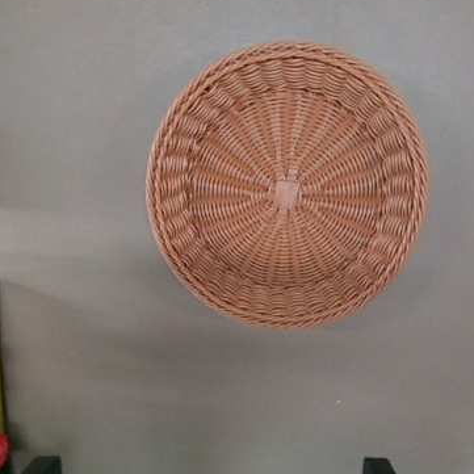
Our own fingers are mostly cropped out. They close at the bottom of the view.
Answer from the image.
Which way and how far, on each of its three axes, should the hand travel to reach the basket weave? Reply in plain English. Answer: Reaching the basket weave means the fingers travel 51 mm right, 116 mm up and 428 mm forward.
